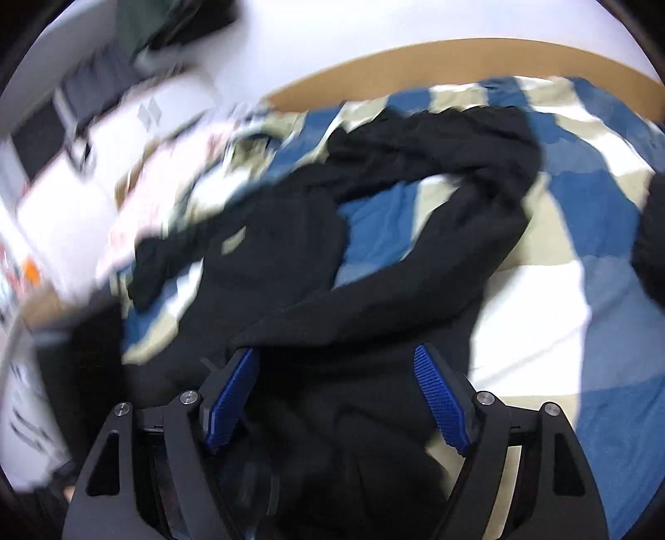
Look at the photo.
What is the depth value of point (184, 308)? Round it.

33 cm.

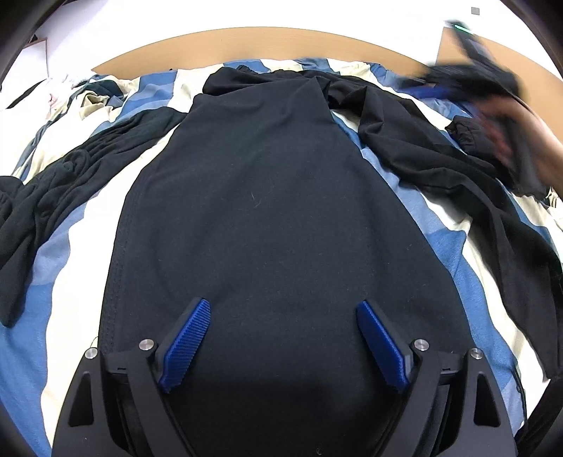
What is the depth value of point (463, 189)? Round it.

16 cm.

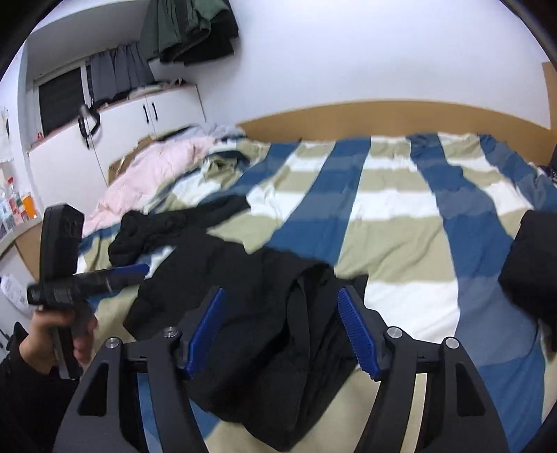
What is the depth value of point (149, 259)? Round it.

39 cm.

